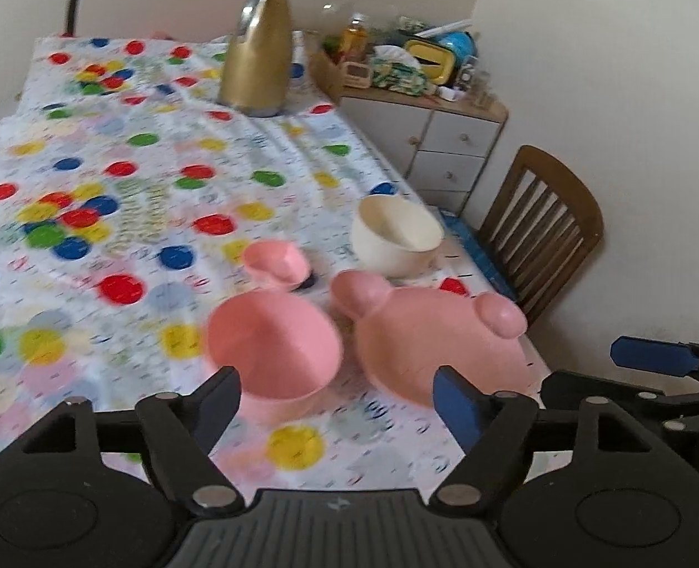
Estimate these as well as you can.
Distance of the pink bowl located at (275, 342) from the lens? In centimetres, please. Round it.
39 cm.
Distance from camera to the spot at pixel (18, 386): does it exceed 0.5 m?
No.
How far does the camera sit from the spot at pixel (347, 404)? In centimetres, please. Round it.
37 cm.
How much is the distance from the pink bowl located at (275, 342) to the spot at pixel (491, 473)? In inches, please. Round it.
13 in.
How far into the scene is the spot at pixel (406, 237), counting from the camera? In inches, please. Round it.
22 in.
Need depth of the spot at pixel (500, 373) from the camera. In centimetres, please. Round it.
43 cm.
